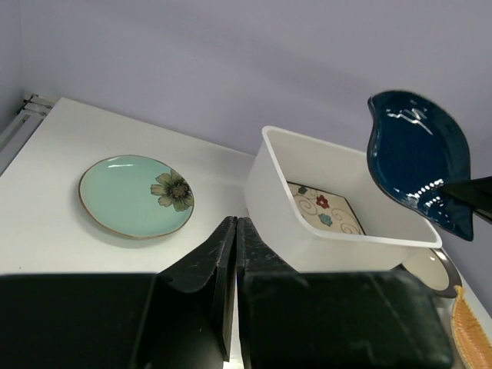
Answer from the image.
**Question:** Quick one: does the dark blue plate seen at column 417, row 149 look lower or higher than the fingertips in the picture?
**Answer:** higher

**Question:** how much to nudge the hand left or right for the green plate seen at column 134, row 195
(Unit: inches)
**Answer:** 7.9in to the left

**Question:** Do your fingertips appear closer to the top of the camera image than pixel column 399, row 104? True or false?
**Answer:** false

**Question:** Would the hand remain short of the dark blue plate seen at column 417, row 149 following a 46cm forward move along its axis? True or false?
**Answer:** false

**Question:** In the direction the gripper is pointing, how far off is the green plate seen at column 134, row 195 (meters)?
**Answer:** 0.251m

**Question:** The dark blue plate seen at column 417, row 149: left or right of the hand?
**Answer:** right

